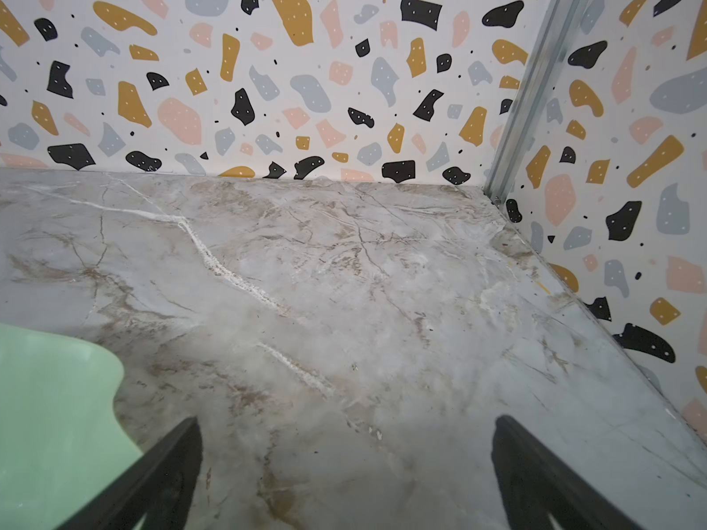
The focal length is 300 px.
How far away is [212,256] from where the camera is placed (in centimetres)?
29.4

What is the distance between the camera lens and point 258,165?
46.4 centimetres

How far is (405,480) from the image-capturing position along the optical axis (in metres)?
0.168

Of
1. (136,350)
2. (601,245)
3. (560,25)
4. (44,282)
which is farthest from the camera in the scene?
(560,25)

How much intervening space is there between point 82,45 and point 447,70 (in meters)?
0.471

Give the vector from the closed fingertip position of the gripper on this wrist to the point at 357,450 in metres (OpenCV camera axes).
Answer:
(0.005, 0.054, 0.083)

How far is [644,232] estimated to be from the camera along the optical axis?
298 millimetres

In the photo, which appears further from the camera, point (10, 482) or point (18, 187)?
point (18, 187)

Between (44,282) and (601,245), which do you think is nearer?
(44,282)

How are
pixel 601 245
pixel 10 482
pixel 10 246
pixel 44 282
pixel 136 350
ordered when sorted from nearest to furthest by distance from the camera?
pixel 10 482 → pixel 136 350 → pixel 44 282 → pixel 10 246 → pixel 601 245

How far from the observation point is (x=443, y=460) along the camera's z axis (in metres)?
0.177

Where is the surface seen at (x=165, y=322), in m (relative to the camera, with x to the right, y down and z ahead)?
(-0.149, 0.042, 0.231)

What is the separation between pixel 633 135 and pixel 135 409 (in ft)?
1.608

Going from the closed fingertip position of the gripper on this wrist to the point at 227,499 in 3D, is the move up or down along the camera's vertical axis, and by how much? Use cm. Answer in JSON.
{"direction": "down", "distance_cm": 6.5}

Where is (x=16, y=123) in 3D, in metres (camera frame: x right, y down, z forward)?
(-0.468, -0.185, 0.400)

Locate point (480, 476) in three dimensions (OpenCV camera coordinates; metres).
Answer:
(0.073, 0.114, 0.173)

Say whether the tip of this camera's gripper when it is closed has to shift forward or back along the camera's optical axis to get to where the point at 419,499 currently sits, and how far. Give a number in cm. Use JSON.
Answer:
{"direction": "forward", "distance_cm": 6.7}

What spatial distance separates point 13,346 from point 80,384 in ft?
0.123

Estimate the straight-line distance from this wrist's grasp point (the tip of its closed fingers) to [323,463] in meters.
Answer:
0.096

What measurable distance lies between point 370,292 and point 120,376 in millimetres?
189

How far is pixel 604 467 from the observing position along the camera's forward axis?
0.182 metres

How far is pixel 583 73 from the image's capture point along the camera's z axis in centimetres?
36.2

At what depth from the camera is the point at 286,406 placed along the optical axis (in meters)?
0.193

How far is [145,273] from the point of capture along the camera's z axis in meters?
0.269

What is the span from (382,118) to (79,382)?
17.00 inches

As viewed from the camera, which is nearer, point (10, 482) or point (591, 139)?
point (10, 482)

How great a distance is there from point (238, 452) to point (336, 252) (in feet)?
0.627
